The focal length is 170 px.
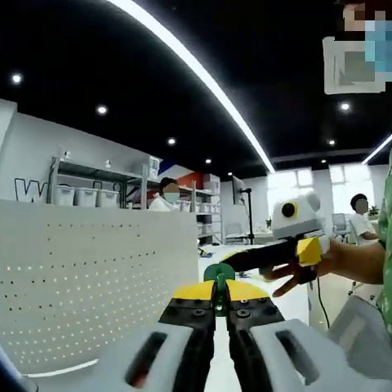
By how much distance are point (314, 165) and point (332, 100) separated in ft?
10.66

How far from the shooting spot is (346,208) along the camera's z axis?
12.574 feet

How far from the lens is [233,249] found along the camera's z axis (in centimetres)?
175.4

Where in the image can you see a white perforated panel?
[73, 282]

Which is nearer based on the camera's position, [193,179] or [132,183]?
[132,183]

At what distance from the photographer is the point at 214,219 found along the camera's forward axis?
16.174 ft

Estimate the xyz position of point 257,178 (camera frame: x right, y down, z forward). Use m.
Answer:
(2.191, -0.638, 5.874)

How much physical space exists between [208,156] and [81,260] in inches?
186.60

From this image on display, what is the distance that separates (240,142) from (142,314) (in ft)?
13.72

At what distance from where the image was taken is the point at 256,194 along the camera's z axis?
5712 millimetres

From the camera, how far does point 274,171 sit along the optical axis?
17.925 ft

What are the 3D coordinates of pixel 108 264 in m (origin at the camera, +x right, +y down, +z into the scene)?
(-0.201, 0.152, 0.333)

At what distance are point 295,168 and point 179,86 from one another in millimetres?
4820

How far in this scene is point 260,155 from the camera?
3.97 metres

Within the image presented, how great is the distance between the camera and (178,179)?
4.60 m

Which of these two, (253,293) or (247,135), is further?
(247,135)

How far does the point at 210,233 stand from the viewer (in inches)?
179.60

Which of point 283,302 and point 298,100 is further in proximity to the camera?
point 298,100
